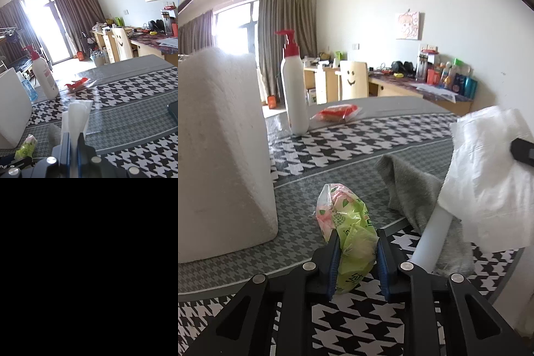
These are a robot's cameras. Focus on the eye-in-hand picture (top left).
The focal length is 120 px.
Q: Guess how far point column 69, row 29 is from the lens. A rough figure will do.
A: The camera is 336 cm from point column 69, row 29.
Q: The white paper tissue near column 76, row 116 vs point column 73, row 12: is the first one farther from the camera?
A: No
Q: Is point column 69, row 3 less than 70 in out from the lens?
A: No
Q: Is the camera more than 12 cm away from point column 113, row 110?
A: Yes
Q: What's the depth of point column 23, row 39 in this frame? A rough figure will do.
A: Around 309 cm.
